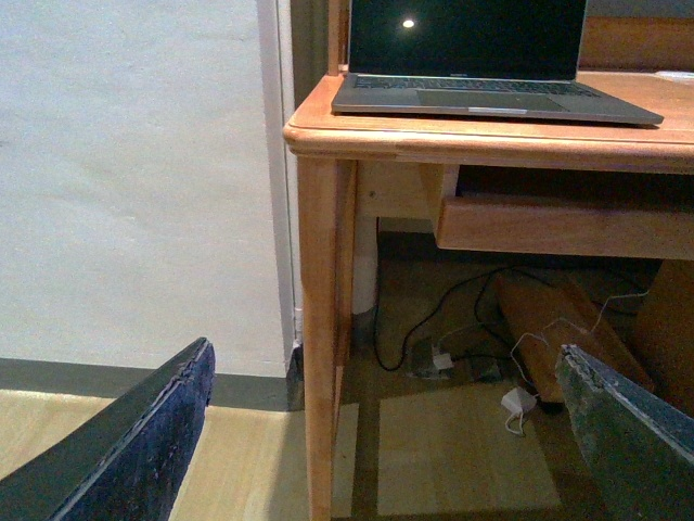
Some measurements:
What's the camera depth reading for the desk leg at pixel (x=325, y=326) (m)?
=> Somewhere near 0.491 m.
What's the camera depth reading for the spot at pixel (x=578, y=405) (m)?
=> Somewhere near 0.093 m.
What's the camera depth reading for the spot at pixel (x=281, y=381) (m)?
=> Somewhere near 0.974 m.
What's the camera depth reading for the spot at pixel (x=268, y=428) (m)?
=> Somewhere near 0.993 m.
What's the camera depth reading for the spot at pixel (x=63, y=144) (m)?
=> Somewhere near 0.687 m.
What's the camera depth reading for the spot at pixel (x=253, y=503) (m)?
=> Somewhere near 0.844 m.
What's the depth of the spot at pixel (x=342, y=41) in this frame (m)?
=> 0.575 m, roughly.
